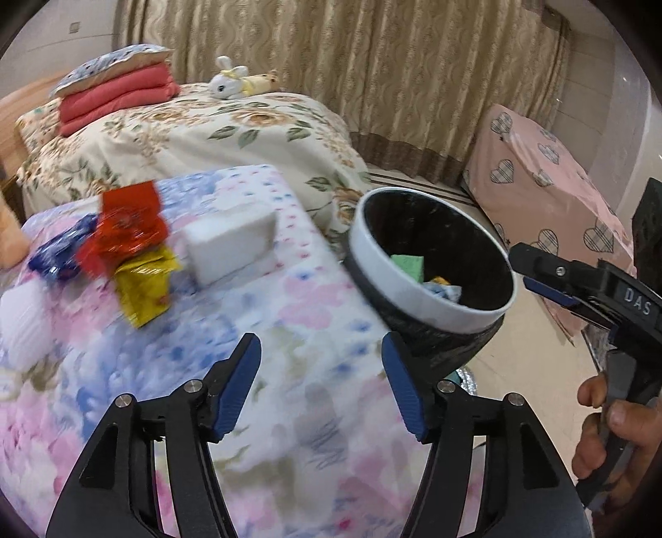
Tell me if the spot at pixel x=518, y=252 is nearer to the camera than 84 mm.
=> No.
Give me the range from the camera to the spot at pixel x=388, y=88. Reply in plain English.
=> Looks like 1354 mm.
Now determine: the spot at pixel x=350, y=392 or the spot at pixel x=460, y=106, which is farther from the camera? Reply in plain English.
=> That would be the spot at pixel x=460, y=106.
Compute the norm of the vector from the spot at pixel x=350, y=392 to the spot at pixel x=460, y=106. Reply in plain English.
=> Close to 1990 mm.
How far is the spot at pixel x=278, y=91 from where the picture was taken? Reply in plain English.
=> 964 mm.
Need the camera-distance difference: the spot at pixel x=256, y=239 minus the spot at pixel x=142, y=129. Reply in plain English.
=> That's about -327 mm.
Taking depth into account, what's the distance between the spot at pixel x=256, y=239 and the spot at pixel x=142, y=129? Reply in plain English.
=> About 701 mm, straight-line.
